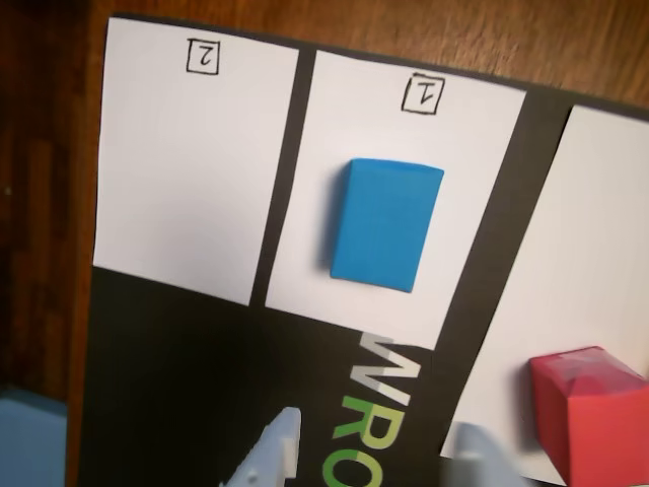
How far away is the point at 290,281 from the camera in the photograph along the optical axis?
24.5 centimetres

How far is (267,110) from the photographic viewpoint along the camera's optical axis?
20.1 centimetres

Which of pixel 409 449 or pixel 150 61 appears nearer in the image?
pixel 150 61

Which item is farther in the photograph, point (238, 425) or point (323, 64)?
point (238, 425)

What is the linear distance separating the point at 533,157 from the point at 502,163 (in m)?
0.016

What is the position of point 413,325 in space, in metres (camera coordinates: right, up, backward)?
(0.081, -0.041, -0.243)

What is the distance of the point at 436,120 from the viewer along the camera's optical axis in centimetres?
19.7

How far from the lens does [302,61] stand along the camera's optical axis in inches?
7.31

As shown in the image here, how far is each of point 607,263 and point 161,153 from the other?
0.896ft

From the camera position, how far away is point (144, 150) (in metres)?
0.212

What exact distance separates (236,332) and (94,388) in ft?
0.418

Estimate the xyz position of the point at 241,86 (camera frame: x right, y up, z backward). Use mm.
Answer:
(-30, 98, -192)

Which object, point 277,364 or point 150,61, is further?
point 277,364

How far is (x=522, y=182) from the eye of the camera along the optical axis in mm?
204

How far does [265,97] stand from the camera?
7.73 inches

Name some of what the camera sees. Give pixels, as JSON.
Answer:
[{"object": "blue box", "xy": [386, 224]}]

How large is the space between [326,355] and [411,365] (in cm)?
5.7

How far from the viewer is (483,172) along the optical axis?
20.5 cm
